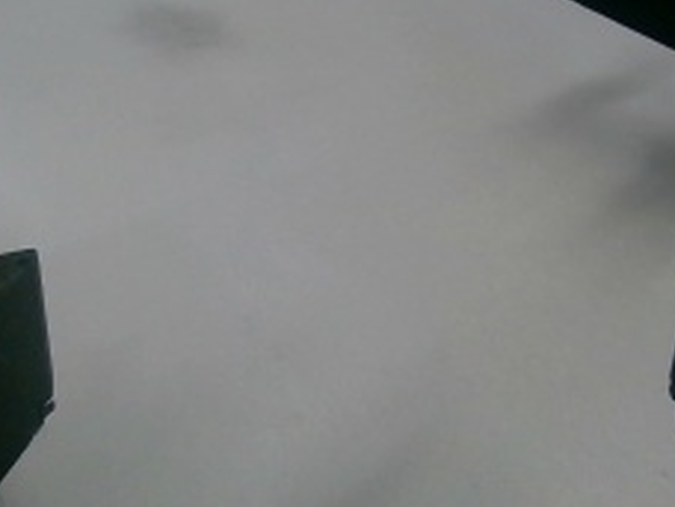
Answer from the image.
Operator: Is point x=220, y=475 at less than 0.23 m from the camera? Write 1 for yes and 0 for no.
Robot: 1
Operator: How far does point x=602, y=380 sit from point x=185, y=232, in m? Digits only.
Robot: 0.168
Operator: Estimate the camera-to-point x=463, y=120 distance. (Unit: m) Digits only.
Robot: 0.367
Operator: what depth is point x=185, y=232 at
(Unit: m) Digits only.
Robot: 0.244
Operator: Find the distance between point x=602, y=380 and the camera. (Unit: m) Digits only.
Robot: 0.249
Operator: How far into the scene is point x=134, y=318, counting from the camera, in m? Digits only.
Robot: 0.210
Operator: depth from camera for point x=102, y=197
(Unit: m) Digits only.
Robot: 0.246
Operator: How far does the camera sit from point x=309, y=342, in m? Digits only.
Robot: 0.223
